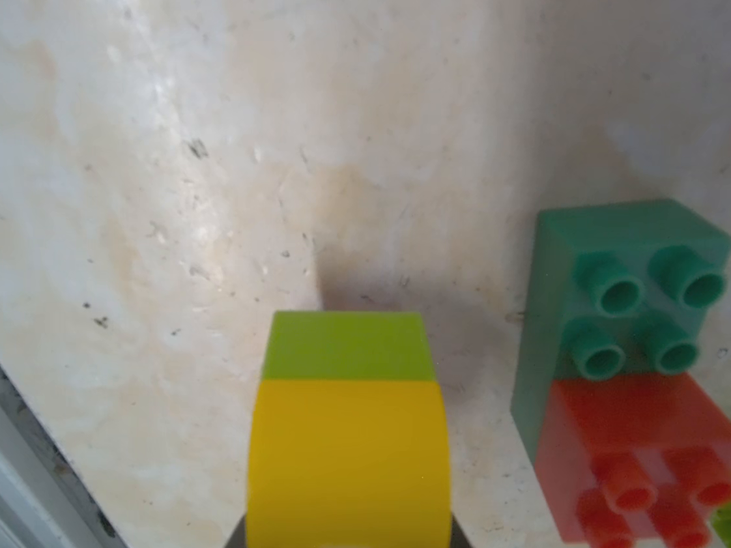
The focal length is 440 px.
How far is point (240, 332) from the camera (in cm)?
11.9
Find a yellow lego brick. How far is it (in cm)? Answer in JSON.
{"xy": [346, 522], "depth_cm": 7.0}
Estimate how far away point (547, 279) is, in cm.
10.0
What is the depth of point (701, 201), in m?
0.100
